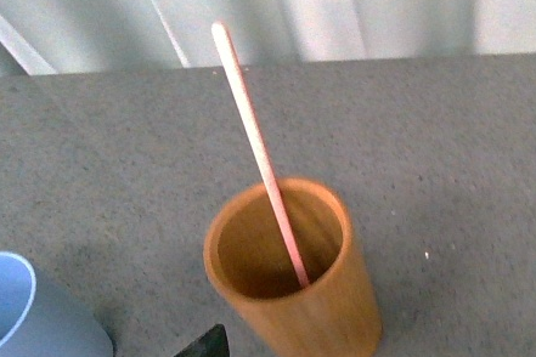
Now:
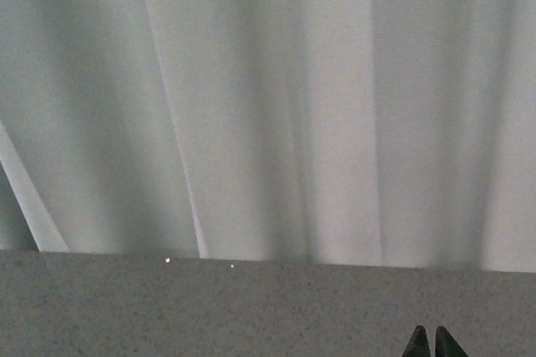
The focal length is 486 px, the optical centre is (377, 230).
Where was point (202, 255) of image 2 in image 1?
[184, 65]
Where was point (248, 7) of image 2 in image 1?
out of view
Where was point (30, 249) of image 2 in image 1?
[21, 74]
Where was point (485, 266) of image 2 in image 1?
[477, 49]
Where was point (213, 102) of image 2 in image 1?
out of view
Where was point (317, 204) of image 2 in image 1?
out of view
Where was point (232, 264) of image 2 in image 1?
[215, 70]
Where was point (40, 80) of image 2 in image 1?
out of view
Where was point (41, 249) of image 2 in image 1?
[31, 73]
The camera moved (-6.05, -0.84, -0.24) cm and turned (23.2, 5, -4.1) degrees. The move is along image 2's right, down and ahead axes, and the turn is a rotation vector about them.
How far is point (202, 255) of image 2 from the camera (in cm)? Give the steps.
Match in image 1: (184, 65)
Lens distortion: small
Without the rotation = (184, 65) rotated by (-23.2, -5, 4.1) degrees = (151, 251)
Parallax in x = 151 - 202 = -51 px
Pixels from centre = 151 - 377 = -226 px
Depth = (focal length · move right - pixels from centre · move ahead) / parallax = (486 · (-6.05) - (-226) · (-0.24)) / (-51) = (-2940.3 - 54.24) / (-51) = -2994.54 / (-51) = 58.7 cm
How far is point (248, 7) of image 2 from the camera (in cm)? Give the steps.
Match in image 1: out of view, so can't triangulate
Estimated depth ≈ 43.7 cm
